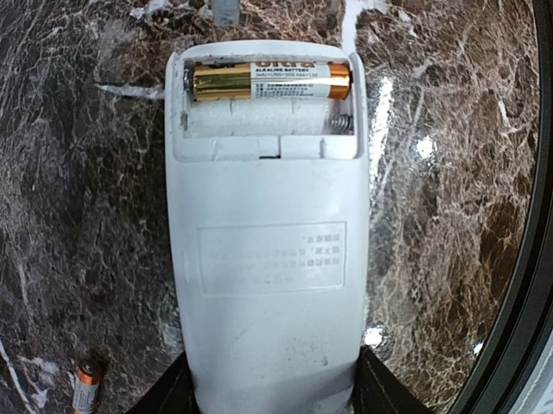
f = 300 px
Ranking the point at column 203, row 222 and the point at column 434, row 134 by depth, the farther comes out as the point at column 434, row 134.
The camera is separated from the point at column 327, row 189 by 7.3 centimeters.
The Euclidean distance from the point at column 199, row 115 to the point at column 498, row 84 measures 11.9 centimeters.
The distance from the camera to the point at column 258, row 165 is 7.1 centimeters.
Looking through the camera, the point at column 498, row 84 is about 9.1 centimeters away.
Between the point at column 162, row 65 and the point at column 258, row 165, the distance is 5.3 centimeters.
